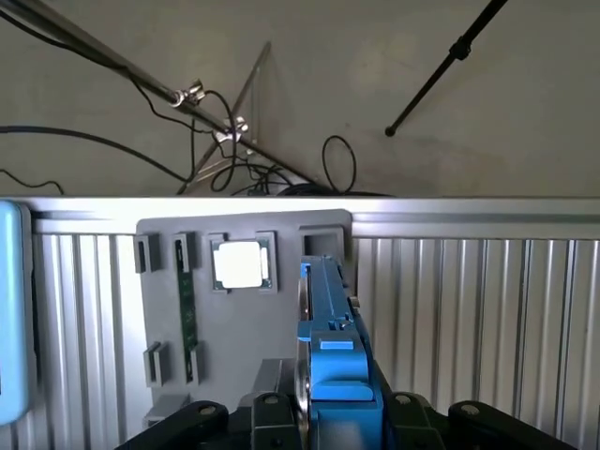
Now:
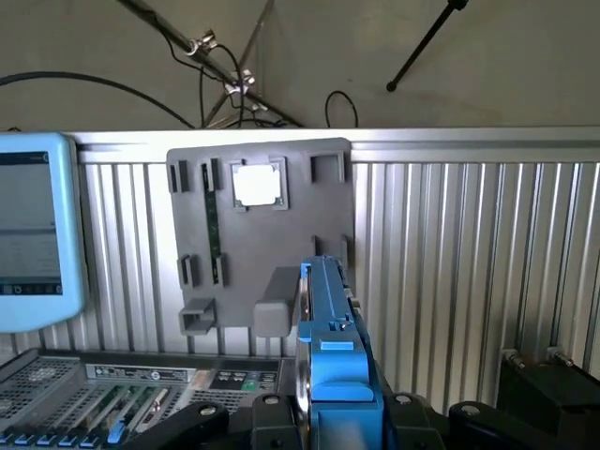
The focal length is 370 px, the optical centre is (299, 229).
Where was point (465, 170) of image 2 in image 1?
[486, 247]
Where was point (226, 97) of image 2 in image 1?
[217, 145]
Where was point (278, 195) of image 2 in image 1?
[266, 276]
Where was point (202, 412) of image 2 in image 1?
on the gripper
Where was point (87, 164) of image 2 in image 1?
[44, 234]
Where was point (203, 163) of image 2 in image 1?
[177, 239]
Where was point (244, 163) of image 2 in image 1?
[226, 238]
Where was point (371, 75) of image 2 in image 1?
[370, 120]
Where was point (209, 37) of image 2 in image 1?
[196, 88]
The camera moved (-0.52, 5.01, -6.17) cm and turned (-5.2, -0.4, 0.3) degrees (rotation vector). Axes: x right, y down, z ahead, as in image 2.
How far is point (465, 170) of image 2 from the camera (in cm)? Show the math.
Match in image 1: (486, 247)
Lens distortion: small
Without the rotation = (486, 247) rotated by (5.2, 0.4, -0.3) degrees = (489, 212)
Shift in y = 212 - 170 = 42 px
Pixels from centre = 212 - 229 = -17 px
Depth = (focal length * move down - pixels from centre * move ahead) / shift = (370 * 5.01 - (-17) * (-6.17)) / 42 = (1853.7 - 104.89) / 42 = 1748.81 / 42 = 41.6 cm
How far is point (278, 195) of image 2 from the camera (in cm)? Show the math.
Match in image 1: (266, 276)
Lens distortion: small
Without the rotation = (266, 276) rotated by (5.2, 0.4, -0.3) degrees = (269, 242)
Shift in y = 242 - 195 = 47 px
Pixels from centre = 242 - 229 = 13 px
Depth = (focal length * move down - pixels from centre * move ahead) / shift = (370 * 5.01 - 13 * (-6.17)) / 47 = (1853.7 - (-80.21)) / 47 = 1933.91 / 47 = 41.1 cm
